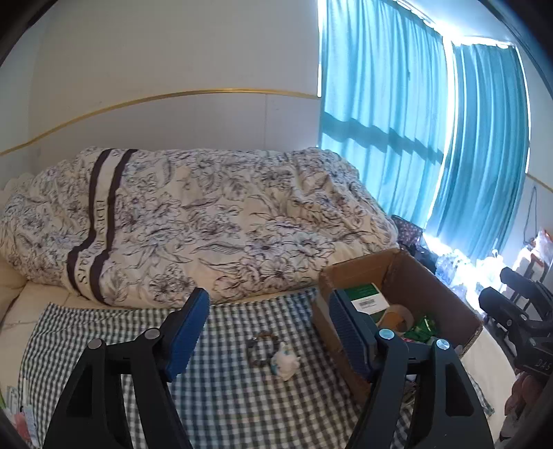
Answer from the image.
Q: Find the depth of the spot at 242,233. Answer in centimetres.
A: 58
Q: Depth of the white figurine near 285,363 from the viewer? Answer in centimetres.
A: 31
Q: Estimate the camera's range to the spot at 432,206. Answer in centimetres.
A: 178
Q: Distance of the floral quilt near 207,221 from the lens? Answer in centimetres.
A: 60
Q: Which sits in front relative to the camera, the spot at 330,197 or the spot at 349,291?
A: spot at 349,291
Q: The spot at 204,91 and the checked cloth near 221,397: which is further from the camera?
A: spot at 204,91
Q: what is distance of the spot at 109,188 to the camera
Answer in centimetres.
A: 57
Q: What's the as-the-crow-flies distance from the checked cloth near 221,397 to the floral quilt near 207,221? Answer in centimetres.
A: 46
